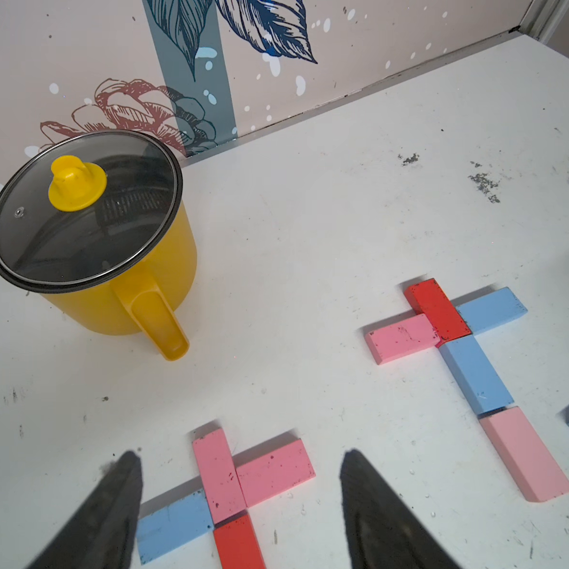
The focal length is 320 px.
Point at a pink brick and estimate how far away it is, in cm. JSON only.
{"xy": [408, 337], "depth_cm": 30.8}
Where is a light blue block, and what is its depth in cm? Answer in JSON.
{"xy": [494, 308], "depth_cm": 31.3}
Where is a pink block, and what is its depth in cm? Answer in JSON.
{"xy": [539, 476], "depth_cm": 24.8}
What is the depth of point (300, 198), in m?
0.421
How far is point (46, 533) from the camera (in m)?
0.274
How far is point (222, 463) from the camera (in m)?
0.272
